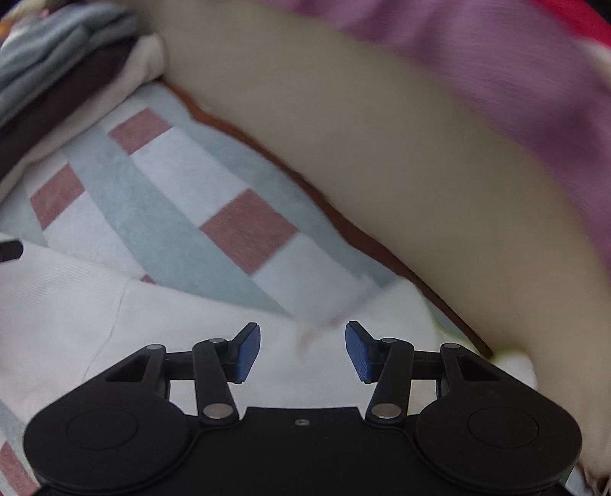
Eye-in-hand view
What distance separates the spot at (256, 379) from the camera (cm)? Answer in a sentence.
The spot at (256, 379) lies at roughly 20.4 centimeters from the camera.

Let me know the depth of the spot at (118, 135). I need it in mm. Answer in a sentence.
Along the camera's viewing axis, the spot at (118, 135) is 272 millimeters out.

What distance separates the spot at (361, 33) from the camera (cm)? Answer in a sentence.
From where the picture was taken, the spot at (361, 33) is about 12.8 centimeters away.

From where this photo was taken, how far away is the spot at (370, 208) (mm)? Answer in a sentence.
Relative to the camera, the spot at (370, 208) sits at a depth of 239 millimeters.

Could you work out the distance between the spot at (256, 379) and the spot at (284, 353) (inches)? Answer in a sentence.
The 3D distance between the spot at (256, 379) and the spot at (284, 353) comes to 1.2 inches.

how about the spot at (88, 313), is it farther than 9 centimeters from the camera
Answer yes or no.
yes

